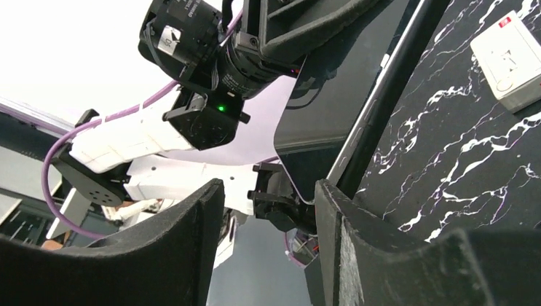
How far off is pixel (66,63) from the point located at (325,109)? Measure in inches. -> I get 26.0 inches.
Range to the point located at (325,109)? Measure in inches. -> Its depth is about 6.5 inches.
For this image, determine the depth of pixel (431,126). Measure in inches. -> Depth: 16.6 inches.
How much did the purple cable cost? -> I can't tell what the purple cable cost from a photo.
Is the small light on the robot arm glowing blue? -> No, the small light is glowing green.
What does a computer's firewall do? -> A firewall monitors network traffic and blocks connections that aren't allowed.
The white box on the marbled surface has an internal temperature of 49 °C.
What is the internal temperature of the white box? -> The white box's internal temperature is 49 °C.
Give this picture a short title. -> Robot Arm Beside a Marbled Surface
